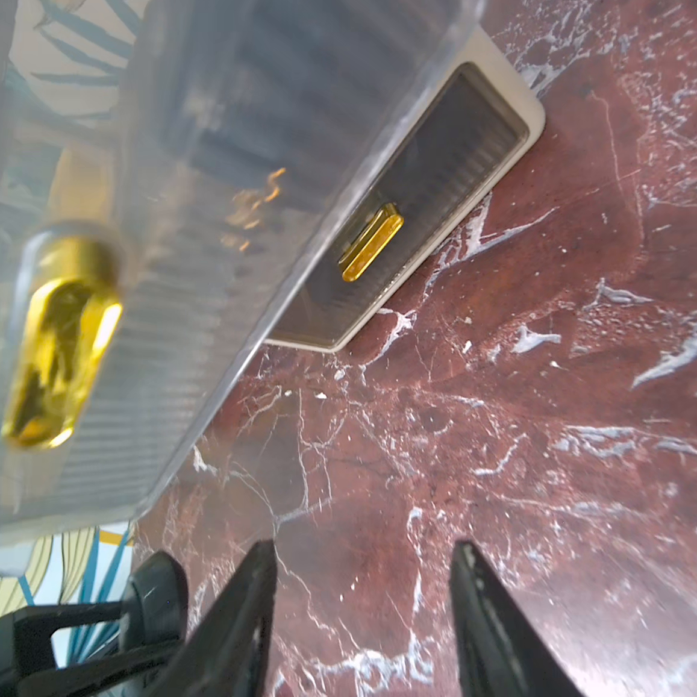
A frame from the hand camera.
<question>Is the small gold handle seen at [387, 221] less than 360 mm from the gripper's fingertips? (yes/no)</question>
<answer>Yes</answer>
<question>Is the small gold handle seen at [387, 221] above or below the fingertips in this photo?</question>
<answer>Above</answer>
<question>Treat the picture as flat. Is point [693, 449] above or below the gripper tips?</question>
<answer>Above</answer>
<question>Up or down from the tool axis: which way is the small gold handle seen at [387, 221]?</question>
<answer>Up</answer>
